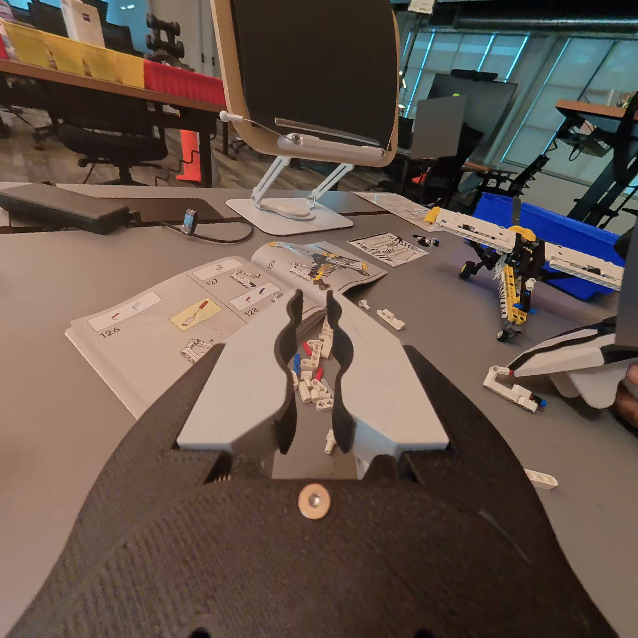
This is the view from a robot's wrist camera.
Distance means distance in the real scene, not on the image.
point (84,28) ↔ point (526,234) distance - 202.6 centimetres
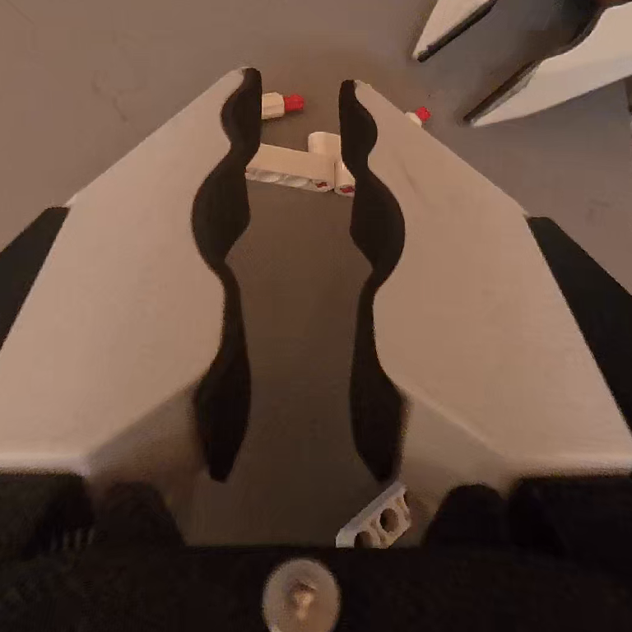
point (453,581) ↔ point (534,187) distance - 19.1 centimetres
